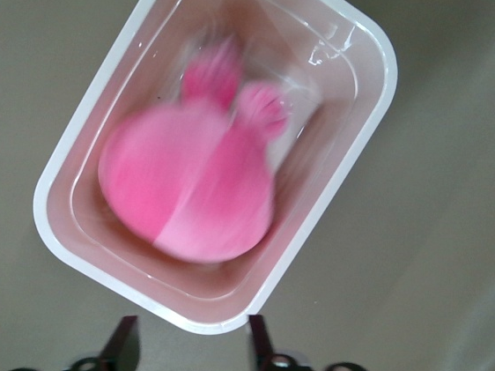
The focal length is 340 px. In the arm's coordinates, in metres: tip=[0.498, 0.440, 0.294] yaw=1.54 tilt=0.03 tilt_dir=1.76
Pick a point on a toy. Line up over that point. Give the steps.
Toy: pixel (187, 179)
Spot straight below the gripper: (197, 228)
Gap right in the image ≈ -0.008 m
Gap up in the image ≈ 0.069 m
Image right, in the arm's axes = (cos(yaw), sin(yaw)) = (cos(1.54), sin(1.54)) = (0.031, 1.000)
Image up, in the arm's axes = (-sin(yaw), cos(yaw)) = (-1.000, 0.031)
Move = gap right × image right + gap up × image up = -0.008 × (0.031, 1.000) + 0.069 × (-1.000, 0.031) = (-0.069, -0.006) m
Goal = tip + move = (0.498, 0.440) + (-0.069, -0.006) = (0.429, 0.434) m
Length of the move = √((-0.069)² + (-0.006)²) = 0.069 m
Lined up already (within 0.02 m)? 0.069 ≥ 0.02, so no
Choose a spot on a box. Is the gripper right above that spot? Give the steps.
Box: pixel (310, 42)
Spot straight below the gripper: (197, 228)
Gap right in the image ≈ 0.126 m
Gap up in the image ≈ 0.213 m
Image right, in the arm's axes = (cos(yaw), sin(yaw)) = (cos(1.54), sin(1.54)) = (0.031, 1.000)
Image up, in the arm's axes = (-sin(yaw), cos(yaw)) = (-1.000, 0.031)
Move = gap right × image right + gap up × image up = 0.126 × (0.031, 1.000) + 0.213 × (-1.000, 0.031) = (-0.209, 0.133) m
Goal = tip + move = (0.498, 0.440) + (-0.209, 0.133) = (0.289, 0.573) m
Length of the move = √((-0.209)² + 0.133²) = 0.248 m
Lined up (within 0.02 m)? 0.248 ≥ 0.02, so no
